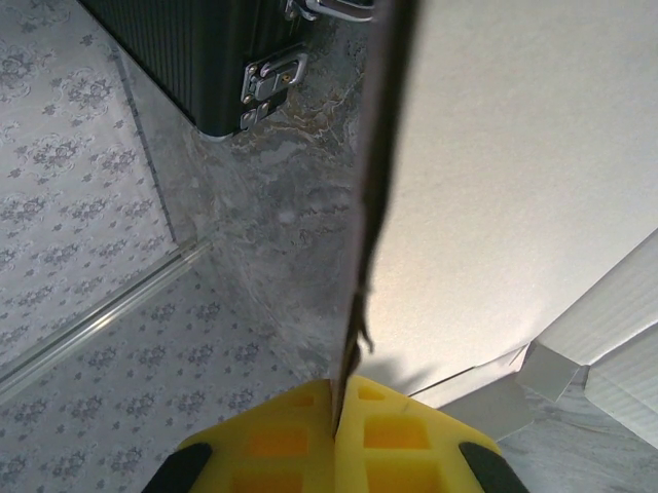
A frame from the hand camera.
In the comparison between the spot at (x=621, y=274) and the spot at (x=284, y=451), the closer to the camera is the spot at (x=284, y=451).
From the viewpoint of this photo, the spot at (x=224, y=80) is 19.1 centimetres away.
From where the picture was taken, the spot at (x=568, y=348) is about 21.5 centimetres away.
Of the spot at (x=376, y=400) and the spot at (x=171, y=47), the camera is closer to the spot at (x=376, y=400).
The spot at (x=123, y=214) lies at a distance from the spot at (x=224, y=80) of about 52.7 centimetres.
From the lens, the spot at (x=123, y=214) is about 63.8 centimetres away.
